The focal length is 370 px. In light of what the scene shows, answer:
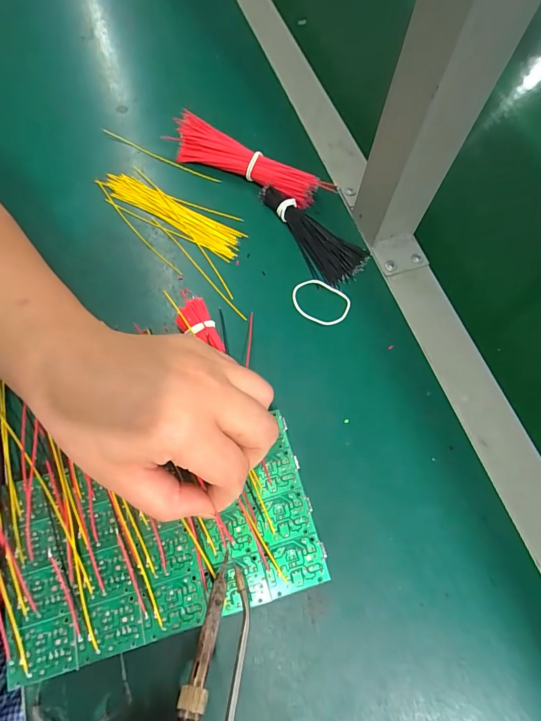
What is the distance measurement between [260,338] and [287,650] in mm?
194

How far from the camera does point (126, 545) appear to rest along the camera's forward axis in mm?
211

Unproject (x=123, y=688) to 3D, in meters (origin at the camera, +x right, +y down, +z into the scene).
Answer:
(-0.079, 0.178, 0.198)

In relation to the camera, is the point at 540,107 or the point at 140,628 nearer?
the point at 140,628

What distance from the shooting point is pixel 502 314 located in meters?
0.725

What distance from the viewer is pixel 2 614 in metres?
0.198

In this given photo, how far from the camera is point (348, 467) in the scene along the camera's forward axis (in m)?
0.243

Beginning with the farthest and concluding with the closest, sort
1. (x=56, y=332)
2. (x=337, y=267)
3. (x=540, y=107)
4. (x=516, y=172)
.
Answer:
(x=516, y=172) → (x=540, y=107) → (x=337, y=267) → (x=56, y=332)

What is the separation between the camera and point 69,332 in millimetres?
187

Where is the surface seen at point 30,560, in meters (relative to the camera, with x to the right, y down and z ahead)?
(-0.136, 0.113, 0.207)

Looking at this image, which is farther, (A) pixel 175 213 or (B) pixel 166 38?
(B) pixel 166 38

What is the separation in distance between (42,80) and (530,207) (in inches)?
46.70

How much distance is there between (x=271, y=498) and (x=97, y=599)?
0.358 ft

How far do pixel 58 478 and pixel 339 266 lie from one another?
0.810 feet

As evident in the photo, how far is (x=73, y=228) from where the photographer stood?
12.65 inches

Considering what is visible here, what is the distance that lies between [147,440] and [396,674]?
189 millimetres

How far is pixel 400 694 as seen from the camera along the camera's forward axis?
19.9 centimetres

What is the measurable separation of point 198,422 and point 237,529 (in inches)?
3.38

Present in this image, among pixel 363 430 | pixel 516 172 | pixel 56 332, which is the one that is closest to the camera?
pixel 56 332

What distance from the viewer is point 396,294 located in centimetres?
29.0

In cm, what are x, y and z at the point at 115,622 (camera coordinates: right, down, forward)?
(-8.4, 14.1, 19.8)

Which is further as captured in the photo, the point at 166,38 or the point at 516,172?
the point at 166,38

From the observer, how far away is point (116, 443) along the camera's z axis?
16.4 centimetres
